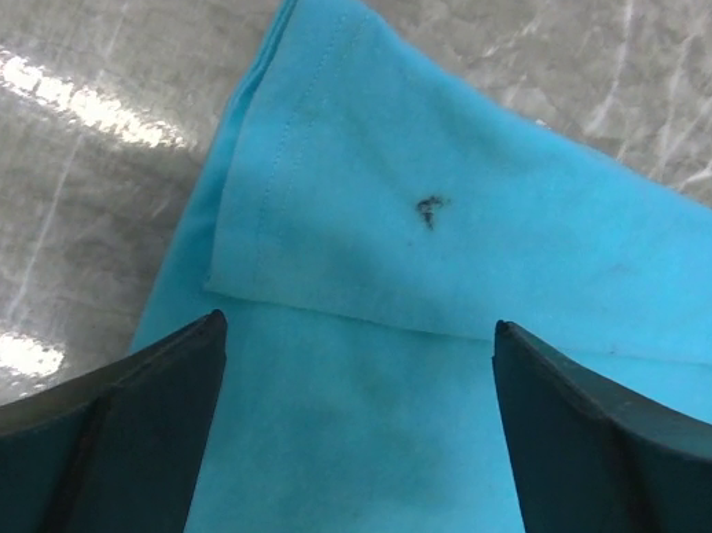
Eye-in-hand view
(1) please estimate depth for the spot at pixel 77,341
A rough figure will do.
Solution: About 15 cm.
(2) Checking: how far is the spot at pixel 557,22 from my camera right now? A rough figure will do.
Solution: About 19 cm.
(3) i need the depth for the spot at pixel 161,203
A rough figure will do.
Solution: About 16 cm.
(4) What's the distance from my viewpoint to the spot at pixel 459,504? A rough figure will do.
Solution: About 21 cm.
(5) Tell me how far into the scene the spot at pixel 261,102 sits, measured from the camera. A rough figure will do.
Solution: About 16 cm.
